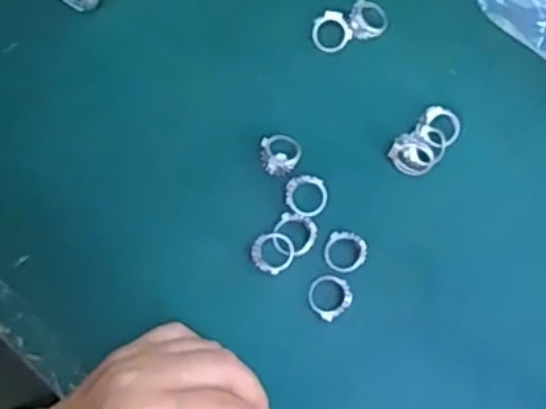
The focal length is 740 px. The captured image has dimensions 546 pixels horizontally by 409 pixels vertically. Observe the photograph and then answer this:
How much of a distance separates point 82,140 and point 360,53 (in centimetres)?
16.2

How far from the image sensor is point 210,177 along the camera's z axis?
0.402m

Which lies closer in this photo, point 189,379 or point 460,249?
point 189,379

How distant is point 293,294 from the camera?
1.291 ft

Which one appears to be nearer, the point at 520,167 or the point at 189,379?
the point at 189,379

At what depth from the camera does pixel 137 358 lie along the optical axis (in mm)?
352

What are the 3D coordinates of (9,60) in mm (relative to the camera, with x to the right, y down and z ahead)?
(-146, -80, 419)

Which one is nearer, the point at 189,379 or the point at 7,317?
the point at 189,379

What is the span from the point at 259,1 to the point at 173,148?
0.323 ft

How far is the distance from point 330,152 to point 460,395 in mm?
145

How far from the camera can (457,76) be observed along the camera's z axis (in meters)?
0.414

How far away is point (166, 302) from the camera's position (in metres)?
0.393

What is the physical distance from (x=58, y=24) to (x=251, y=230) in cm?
16.0

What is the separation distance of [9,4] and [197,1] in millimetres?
104

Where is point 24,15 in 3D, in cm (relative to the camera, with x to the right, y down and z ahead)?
(-13.9, -10.6, 42.2)

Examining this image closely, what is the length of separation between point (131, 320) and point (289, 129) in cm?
13.2

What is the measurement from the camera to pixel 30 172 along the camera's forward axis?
408mm

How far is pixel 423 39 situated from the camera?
1.376 feet

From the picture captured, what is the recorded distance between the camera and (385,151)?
1.329 feet

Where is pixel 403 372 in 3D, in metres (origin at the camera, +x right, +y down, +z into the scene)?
(0.068, 0.088, 0.386)

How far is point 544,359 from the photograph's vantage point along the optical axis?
0.389m
